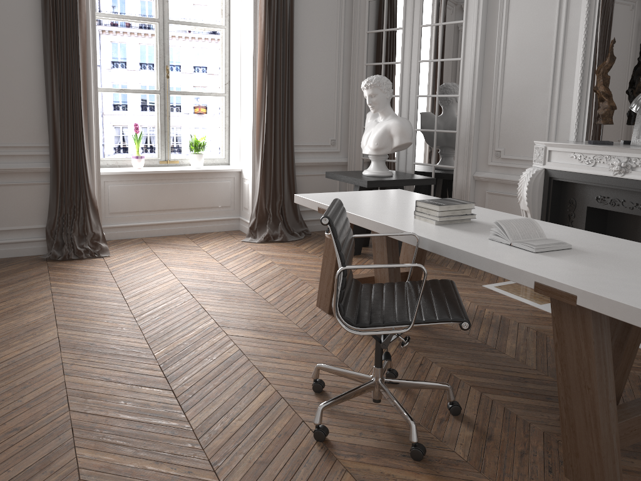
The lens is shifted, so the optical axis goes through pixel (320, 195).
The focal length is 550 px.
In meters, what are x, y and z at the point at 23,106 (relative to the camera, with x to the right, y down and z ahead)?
(-2.53, -0.76, 4.72)

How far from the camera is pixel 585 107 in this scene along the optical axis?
430 centimetres

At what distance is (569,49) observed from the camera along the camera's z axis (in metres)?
4.43

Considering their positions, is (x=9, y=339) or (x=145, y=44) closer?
(x=9, y=339)

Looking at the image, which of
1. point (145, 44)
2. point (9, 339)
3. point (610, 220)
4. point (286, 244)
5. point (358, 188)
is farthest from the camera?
point (145, 44)

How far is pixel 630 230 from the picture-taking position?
402cm

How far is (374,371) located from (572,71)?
3215 mm

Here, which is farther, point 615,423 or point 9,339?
point 9,339

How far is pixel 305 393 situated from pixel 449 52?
12.0ft

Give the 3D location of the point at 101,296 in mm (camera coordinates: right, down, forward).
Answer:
(-1537, 707, 3877)

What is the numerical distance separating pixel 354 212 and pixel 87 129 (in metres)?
2.86

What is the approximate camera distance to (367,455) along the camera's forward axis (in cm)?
215

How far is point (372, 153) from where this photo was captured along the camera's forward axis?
5.03 metres

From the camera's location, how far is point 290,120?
5.75 m

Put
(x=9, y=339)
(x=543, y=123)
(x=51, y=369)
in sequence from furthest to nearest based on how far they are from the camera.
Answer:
(x=543, y=123), (x=9, y=339), (x=51, y=369)

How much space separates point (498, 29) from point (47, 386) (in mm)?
4320

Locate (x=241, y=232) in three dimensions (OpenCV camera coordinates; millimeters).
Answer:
(-868, 400, 6066)

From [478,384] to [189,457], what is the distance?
144 centimetres

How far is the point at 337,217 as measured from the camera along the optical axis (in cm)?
227

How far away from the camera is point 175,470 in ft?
6.68

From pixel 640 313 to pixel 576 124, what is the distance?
118 inches

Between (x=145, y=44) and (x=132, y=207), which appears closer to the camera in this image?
(x=132, y=207)

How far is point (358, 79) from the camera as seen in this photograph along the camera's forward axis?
6016 millimetres
